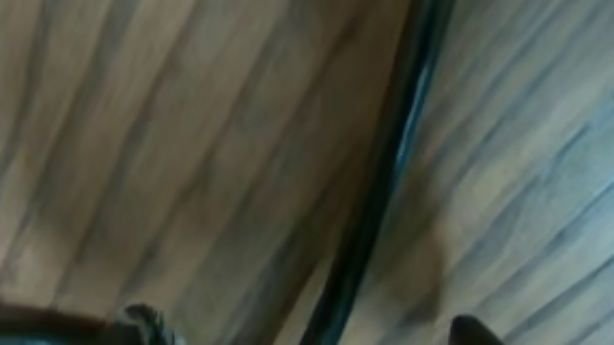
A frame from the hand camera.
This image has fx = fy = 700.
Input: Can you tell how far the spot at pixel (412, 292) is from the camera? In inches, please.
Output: About 4.1 inches from the camera.
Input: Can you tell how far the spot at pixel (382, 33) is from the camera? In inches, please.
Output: About 3.3 inches from the camera.
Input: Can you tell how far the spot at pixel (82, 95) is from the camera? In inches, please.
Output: About 3.8 inches from the camera.
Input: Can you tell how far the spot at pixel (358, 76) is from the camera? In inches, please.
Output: About 3.5 inches from the camera.
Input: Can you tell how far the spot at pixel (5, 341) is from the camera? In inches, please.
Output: About 4.7 inches from the camera.
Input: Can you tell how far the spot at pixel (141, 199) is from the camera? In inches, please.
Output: About 4.0 inches from the camera.
